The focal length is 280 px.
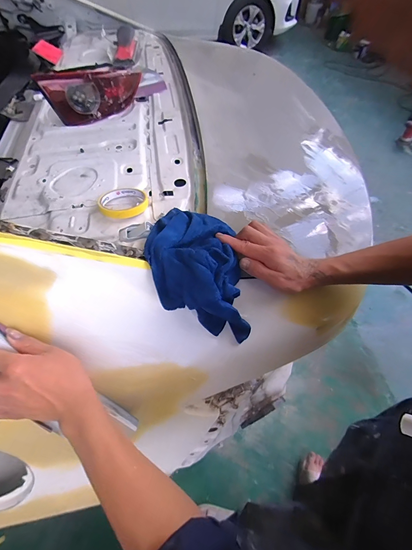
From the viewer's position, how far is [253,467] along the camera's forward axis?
116.3 centimetres

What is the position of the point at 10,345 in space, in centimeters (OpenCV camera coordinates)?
(-24.3, 8.8, 34.3)

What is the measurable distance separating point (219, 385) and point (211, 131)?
21.14 inches

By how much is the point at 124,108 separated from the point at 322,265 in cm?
66.9

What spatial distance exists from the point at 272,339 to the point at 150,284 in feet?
0.707

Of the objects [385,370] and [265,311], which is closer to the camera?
[265,311]

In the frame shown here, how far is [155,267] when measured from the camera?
399 mm

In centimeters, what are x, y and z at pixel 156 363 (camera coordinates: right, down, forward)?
(-7.4, 13.1, 41.1)

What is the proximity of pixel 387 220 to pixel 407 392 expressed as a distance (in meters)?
1.133

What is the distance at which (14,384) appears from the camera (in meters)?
0.315

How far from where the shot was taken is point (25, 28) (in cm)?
101.3

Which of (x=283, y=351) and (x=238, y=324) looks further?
(x=283, y=351)

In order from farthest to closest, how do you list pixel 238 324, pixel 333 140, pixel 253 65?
pixel 253 65 > pixel 333 140 > pixel 238 324

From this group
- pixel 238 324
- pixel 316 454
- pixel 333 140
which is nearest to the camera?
pixel 238 324

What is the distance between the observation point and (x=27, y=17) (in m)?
0.982

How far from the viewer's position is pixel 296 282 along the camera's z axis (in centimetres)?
41.9

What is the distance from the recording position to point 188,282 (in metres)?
0.383

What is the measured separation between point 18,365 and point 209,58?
0.994 metres

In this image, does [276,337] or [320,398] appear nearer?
[276,337]

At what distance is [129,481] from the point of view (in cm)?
27.9

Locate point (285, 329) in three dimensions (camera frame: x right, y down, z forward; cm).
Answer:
(13.0, 8.9, 45.2)

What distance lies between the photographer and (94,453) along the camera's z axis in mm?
294

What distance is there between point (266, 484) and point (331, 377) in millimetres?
567
